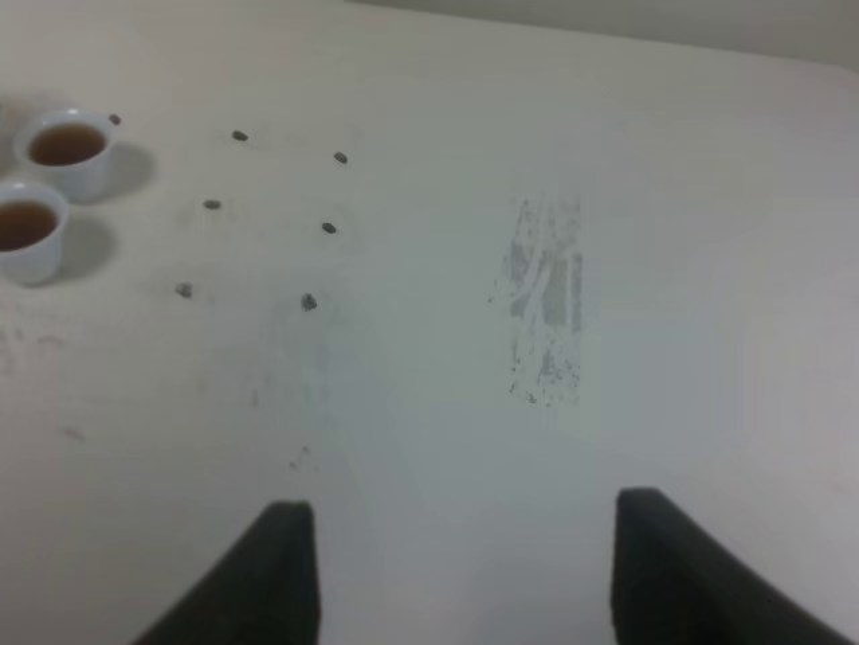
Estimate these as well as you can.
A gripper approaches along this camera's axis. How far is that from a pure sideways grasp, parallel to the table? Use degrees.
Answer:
50
